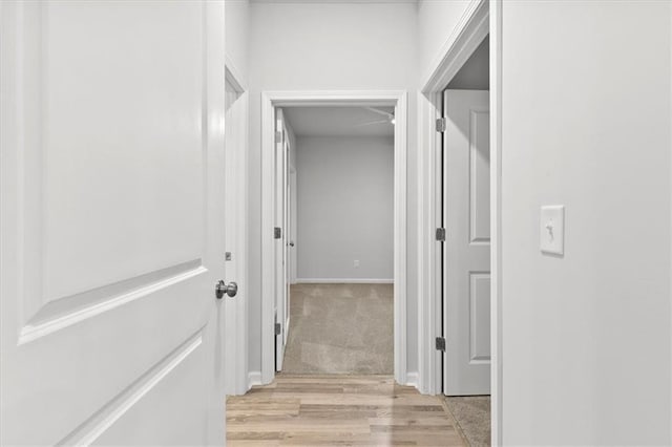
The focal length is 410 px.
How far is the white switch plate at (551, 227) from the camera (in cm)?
107.9
